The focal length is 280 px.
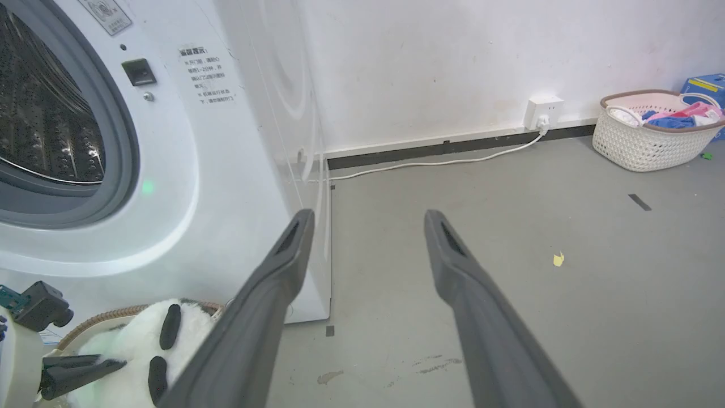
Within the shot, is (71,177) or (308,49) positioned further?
(308,49)

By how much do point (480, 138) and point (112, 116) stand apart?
90.1cm

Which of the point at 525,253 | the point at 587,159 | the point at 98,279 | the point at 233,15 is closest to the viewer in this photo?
the point at 233,15

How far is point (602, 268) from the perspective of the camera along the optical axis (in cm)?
57.1

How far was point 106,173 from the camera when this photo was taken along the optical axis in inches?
12.08

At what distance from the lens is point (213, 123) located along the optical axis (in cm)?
26.3

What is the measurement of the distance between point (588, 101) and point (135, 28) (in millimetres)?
1133

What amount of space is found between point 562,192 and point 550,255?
23.7 cm

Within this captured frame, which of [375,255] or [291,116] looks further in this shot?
[375,255]

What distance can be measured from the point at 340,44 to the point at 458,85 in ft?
1.168

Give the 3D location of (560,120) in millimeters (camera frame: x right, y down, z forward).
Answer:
(659, -264, 901)

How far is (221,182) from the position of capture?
0.306 meters

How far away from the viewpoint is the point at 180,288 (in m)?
0.429

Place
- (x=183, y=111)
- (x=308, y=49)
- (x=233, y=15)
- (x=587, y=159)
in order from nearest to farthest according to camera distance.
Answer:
(x=233, y=15) → (x=183, y=111) → (x=308, y=49) → (x=587, y=159)

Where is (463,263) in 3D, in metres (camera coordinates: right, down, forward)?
(0.031, 0.019, 0.084)

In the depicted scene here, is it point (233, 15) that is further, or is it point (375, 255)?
point (375, 255)

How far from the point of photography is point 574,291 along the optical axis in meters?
0.543

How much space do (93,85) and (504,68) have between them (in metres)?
0.893

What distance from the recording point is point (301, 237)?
9.5cm

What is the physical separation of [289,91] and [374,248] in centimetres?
41.0

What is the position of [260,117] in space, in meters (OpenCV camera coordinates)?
(-0.100, -0.082, 0.273)

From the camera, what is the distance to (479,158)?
0.897 metres

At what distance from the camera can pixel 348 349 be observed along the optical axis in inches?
20.11
